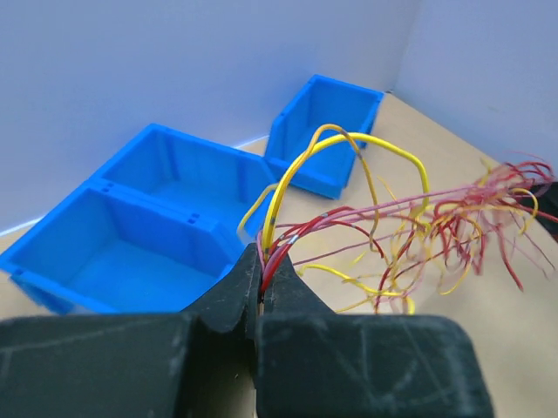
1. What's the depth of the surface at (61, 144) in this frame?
50.7 cm
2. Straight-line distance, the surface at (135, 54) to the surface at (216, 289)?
50.3 cm
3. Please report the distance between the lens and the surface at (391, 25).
75.7 cm
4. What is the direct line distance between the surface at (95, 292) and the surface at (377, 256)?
42.7 cm
